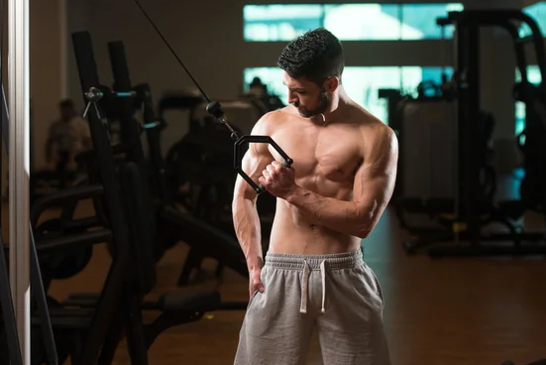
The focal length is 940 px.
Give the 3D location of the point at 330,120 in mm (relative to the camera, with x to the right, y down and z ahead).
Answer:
(126, -135, 2050)

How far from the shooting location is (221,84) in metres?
6.12

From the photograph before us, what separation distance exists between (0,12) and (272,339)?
1023 mm

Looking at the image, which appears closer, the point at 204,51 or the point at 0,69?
the point at 0,69

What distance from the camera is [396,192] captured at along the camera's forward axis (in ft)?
27.1

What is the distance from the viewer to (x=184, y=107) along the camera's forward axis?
24.8ft

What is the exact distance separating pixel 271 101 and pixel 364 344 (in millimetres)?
4883

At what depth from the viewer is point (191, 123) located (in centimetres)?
641

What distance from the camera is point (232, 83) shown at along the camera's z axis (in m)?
6.51

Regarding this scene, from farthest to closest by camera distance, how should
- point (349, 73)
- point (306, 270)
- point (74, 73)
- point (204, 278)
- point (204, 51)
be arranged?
1. point (74, 73)
2. point (204, 278)
3. point (204, 51)
4. point (349, 73)
5. point (306, 270)

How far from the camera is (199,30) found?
14.1 ft

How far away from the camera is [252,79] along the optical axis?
675cm

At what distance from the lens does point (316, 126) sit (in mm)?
2055

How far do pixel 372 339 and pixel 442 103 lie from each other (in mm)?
6877

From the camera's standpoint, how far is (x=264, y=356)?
2.13 m

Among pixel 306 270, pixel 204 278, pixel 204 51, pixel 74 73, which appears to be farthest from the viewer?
pixel 74 73

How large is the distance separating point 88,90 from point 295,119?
1.39m

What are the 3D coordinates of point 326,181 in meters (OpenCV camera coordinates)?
(0.12, 0.00, 2.05)

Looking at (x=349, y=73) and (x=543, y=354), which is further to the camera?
(x=543, y=354)

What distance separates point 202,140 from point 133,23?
1.82m

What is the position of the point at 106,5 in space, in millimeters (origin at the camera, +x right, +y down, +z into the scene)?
(-628, -667, 3538)

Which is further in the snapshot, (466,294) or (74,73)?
(74,73)

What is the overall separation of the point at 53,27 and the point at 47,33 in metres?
0.28
